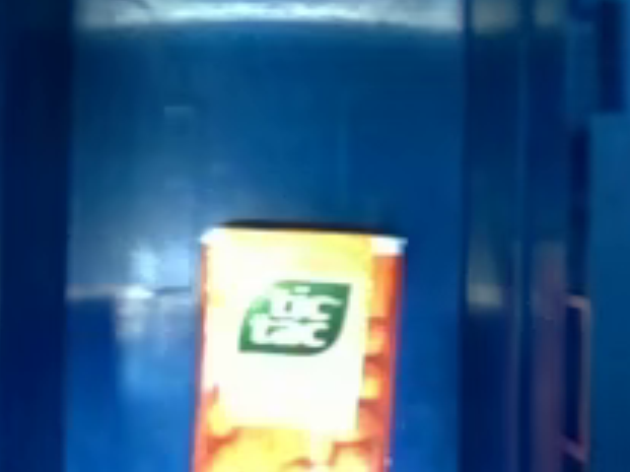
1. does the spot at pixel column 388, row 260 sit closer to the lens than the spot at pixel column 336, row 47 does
Yes.
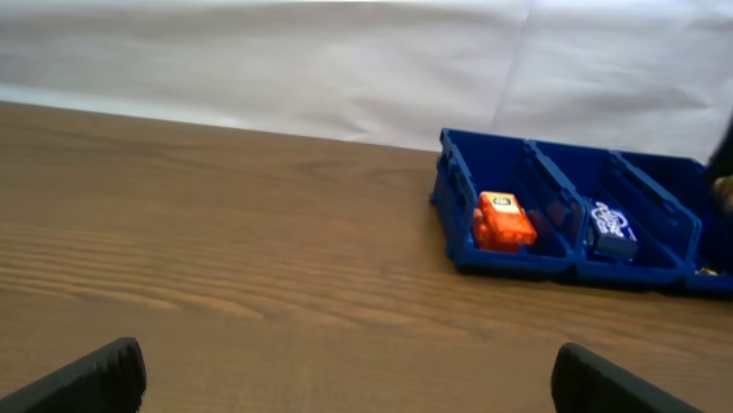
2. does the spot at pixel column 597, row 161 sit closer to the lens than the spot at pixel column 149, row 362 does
No.
